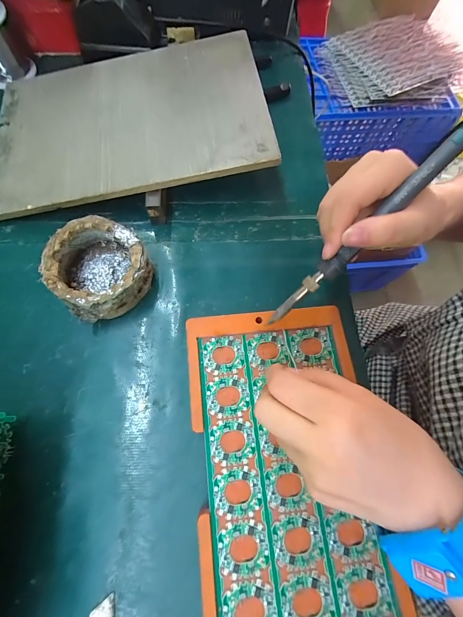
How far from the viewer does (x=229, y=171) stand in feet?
0.867

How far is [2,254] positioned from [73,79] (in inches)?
8.99

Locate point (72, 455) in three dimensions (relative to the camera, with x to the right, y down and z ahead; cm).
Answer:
(-12.8, 11.8, 22.7)

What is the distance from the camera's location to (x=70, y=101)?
307 mm

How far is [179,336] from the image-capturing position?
26.1 centimetres

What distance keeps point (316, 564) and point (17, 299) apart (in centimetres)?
32.8

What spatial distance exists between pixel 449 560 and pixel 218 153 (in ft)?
1.055

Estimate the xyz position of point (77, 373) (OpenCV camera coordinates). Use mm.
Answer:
(-135, 57, 244)

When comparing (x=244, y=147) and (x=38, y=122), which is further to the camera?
(x=38, y=122)

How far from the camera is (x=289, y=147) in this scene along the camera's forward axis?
1.077ft

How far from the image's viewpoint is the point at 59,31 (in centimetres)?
33.7

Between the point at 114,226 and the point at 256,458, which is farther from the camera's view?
the point at 114,226

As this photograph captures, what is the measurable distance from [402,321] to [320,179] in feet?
0.708

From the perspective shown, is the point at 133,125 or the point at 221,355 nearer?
the point at 221,355

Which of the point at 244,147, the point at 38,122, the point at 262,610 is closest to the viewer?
the point at 262,610

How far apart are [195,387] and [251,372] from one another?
4.9 cm

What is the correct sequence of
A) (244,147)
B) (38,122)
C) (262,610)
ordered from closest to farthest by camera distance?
(262,610)
(244,147)
(38,122)

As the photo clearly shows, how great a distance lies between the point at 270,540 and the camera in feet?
0.679

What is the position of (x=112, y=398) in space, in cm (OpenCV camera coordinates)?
(-10.2, 7.7, 24.1)

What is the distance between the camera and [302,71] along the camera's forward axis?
381mm

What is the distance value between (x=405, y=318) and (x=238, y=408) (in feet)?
0.924

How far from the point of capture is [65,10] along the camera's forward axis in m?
0.319

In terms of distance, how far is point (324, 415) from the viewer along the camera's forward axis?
0.156 metres
